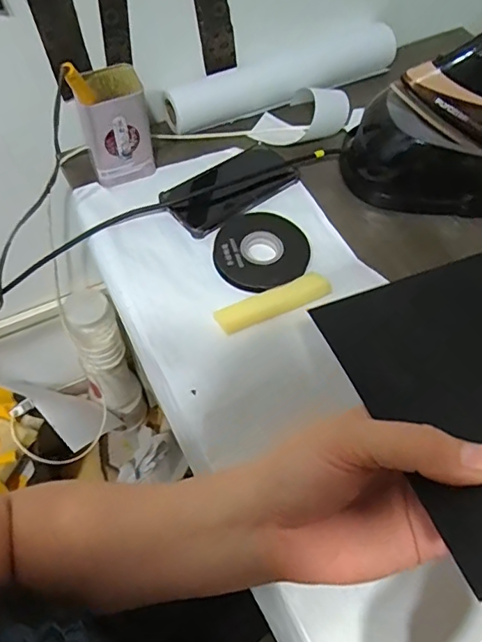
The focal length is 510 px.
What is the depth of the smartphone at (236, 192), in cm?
62.3
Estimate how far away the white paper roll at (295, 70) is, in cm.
71.7
